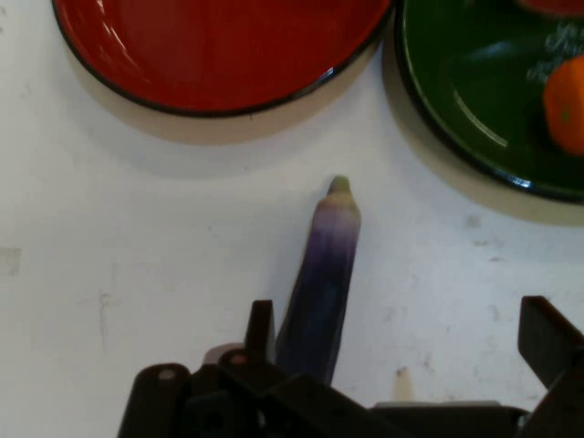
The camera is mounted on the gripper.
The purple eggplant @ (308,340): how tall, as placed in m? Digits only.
0.040
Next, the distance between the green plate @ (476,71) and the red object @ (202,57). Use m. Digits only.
0.187
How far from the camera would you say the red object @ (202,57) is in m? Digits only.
0.391
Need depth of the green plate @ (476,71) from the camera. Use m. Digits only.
0.362
